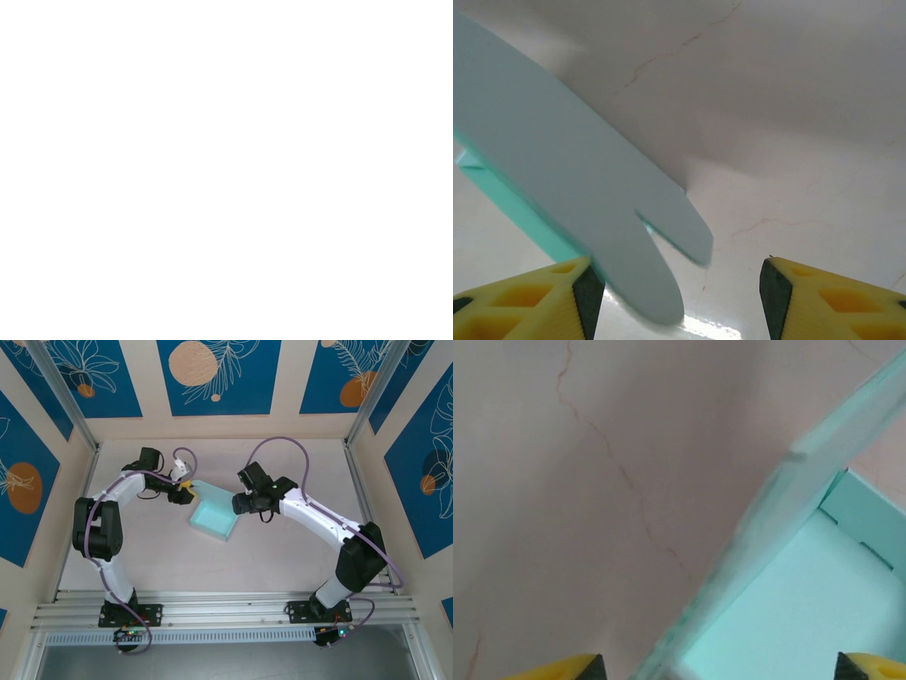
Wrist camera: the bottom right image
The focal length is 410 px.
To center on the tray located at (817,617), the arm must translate right.
